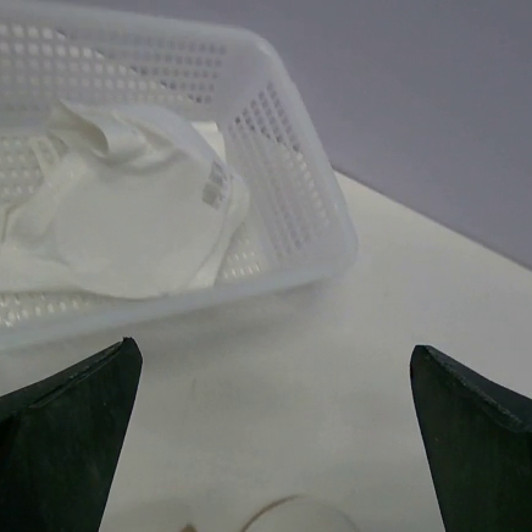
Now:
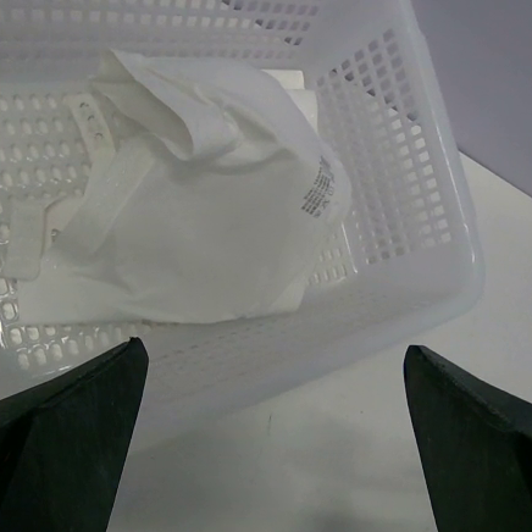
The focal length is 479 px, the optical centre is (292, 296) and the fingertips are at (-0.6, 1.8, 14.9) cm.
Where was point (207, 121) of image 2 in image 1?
[120, 132]
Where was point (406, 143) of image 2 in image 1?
[294, 166]
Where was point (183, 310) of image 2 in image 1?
[115, 284]
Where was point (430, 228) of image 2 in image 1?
[315, 220]
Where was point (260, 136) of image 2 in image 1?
[162, 143]
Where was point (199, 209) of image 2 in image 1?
[121, 201]
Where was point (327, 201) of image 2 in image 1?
[223, 196]
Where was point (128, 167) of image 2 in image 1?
[66, 172]
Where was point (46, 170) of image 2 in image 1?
[11, 187]
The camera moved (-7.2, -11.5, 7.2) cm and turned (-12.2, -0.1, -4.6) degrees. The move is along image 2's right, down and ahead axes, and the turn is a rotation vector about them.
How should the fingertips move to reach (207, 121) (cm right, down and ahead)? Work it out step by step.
Match in image 1: (120, 132)
Lens distortion: small
Corrected for the turn = (120, 132) rotated by (12.2, 0.1, 4.6) degrees = (122, -8)
Disparity in y = -8 - 121 = -129 px
Pixels from centre = -8 - 296 = -304 px
Depth = (focal length · move down - pixels from centre · move ahead) / disparity = (479 · (-11.5) - (-304) · 7.2) / (-129) = (-5508.5 - (-2188.8)) / (-129) = -3319.7 / (-129) = 25.7 cm
Right of the camera = (x - centre x) · depth / focal length = (207 - 292) · 25.7 / 479 = -4.6 cm
Down from the camera = (y - centre y) · depth / focal length = (121 - 296) · 25.7 / 479 = -9.4 cm
From the fingertips = (right, down, depth) - fingertips = (-4.6, -9.4, 25.7) - (-0.6, 1.8, 14.9) = (-4.0, -11.2, 10.8) cm
Would the fingertips close on that exact spot? no
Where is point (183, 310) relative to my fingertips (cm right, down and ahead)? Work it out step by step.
Match in image 1: (115, 284)
Lens distortion: small
Corrected for the turn = (115, 284) rotated by (12.2, 0.1, 4.6) degrees = (116, 165)
Disparity in y = 165 - 310 = -145 px
Pixels from centre = 165 - 296 = -131 px
Depth = (focal length · move down - pixels from centre · move ahead) / disparity = (479 · (-11.5) - (-131) · 7.2) / (-145) = (-5508.5 - (-943.2)) / (-145) = -4565.3 / (-145) = 31.5 cm
Right of the camera = (x - centre x) · depth / focal length = (183 - 292) · 31.5 / 479 = -7.2 cm
Down from the camera = (y - centre y) · depth / focal length = (310 - 296) · 31.5 / 479 = 0.9 cm
From the fingertips = (right, down, depth) - fingertips = (-7.2, 0.9, 31.5) - (-0.6, 1.8, 14.9) = (-6.6, -0.9, 16.6) cm
Would the fingertips close on that exact spot? no
